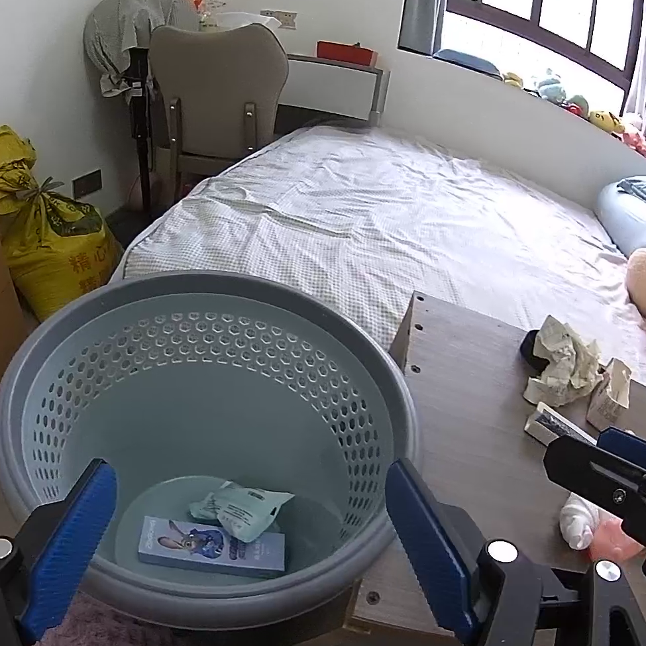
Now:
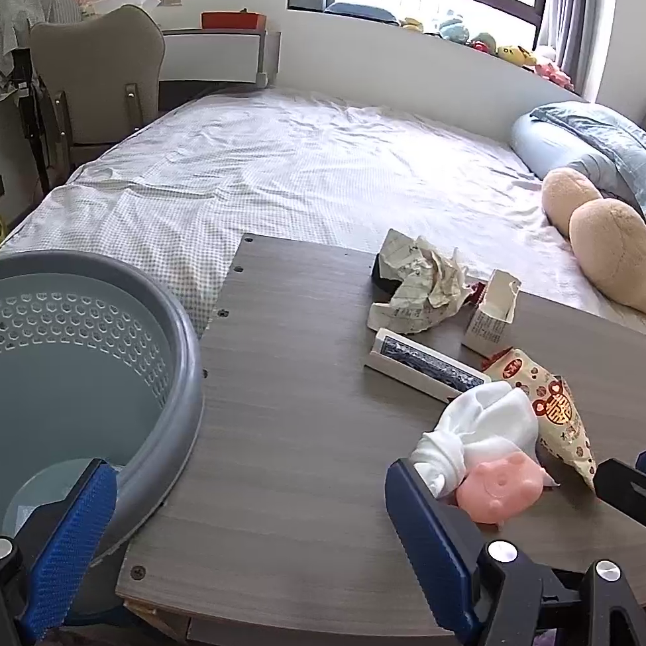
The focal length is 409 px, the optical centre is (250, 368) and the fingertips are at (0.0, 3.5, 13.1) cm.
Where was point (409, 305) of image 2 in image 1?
[559, 384]
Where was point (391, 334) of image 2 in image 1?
[546, 407]
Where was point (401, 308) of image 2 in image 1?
[553, 386]
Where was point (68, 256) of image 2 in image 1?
[262, 284]
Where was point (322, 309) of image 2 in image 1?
[487, 376]
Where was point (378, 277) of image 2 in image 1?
[530, 354]
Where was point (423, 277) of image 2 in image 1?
[571, 362]
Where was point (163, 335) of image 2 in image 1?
[372, 381]
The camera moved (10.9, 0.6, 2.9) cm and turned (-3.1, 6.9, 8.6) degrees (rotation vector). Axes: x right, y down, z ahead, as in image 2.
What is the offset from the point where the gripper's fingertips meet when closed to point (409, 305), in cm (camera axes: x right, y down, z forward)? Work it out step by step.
Match in image 1: (559, 384)
Lens distortion: too large to triangulate
Depth by eye ≈ 26.8 cm
Right of the camera ≈ 11.2 cm
Down from the camera ≈ -4.4 cm
From the fingertips = (right, down, depth) − fingertips = (11.2, -4.4, 26.8) − (0.0, 3.5, 13.1) = (11.2, -7.9, 13.7) cm
Between the fingers? no
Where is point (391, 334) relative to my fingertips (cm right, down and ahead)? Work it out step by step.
Match in image 1: (546, 407)
Lens distortion: too large to triangulate
Depth by eye ≈ 25.9 cm
Right of the camera ≈ 9.3 cm
Down from the camera ≈ -2.3 cm
From the fingertips = (right, down, depth) − fingertips = (9.3, -2.3, 25.9) − (0.0, 3.5, 13.1) = (9.3, -5.8, 12.8) cm
Between the fingers? no
